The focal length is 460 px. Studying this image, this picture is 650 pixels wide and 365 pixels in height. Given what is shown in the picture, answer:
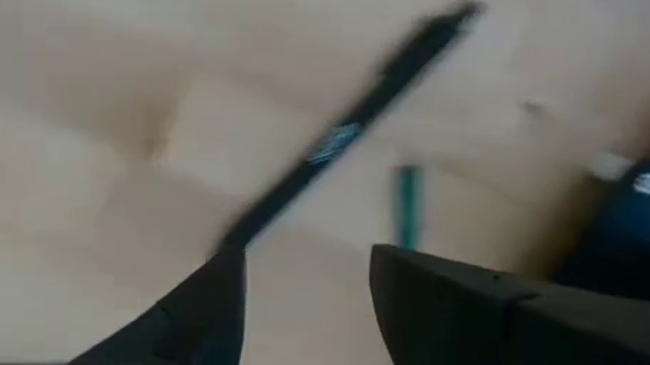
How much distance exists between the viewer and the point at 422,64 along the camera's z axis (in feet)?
0.604

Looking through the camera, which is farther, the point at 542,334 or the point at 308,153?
the point at 308,153

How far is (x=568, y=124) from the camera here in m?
0.205

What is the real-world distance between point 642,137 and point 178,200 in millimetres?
201

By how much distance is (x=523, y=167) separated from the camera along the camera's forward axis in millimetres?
209

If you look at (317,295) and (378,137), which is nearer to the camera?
(378,137)

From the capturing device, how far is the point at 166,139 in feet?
0.597

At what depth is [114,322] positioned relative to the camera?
0.676 feet

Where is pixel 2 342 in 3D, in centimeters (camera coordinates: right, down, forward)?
(-15.4, 7.7, 20.1)

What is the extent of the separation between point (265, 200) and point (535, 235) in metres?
0.125

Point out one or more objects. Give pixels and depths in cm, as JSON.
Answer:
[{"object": "black pen", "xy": [345, 131], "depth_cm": 19.0}]

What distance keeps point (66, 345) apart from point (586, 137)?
0.255 meters

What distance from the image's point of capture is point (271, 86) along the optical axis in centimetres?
18.2

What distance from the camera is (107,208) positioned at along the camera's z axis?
0.616 ft

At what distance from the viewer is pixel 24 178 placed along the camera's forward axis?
0.179 metres

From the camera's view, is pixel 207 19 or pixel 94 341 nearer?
pixel 207 19

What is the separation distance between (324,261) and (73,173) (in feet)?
0.378

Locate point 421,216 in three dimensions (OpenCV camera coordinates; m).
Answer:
(0.042, 0.015, 0.210)
